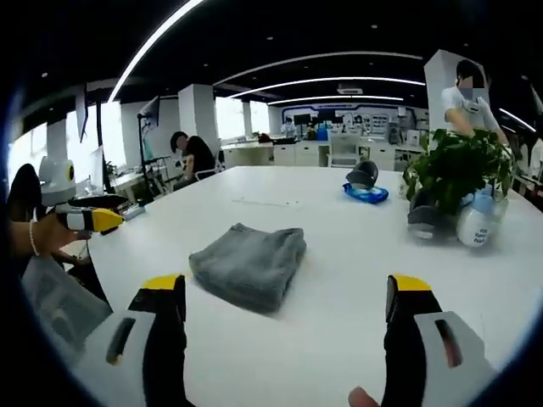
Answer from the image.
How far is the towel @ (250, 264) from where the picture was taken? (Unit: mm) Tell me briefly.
The distance between the lens and the towel @ (250, 264) is 289 mm.
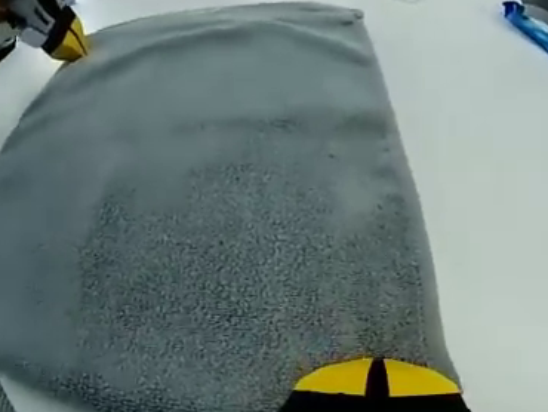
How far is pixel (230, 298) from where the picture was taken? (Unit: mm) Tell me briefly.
The distance between the lens and pixel (230, 298) is 121 mm.
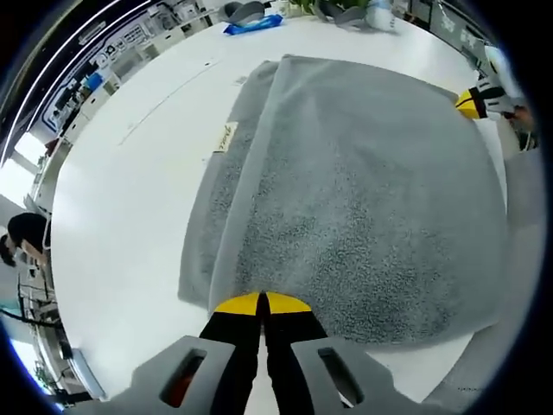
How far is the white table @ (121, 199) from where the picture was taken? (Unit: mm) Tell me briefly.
The distance between the lens and the white table @ (121, 199) is 187 mm.
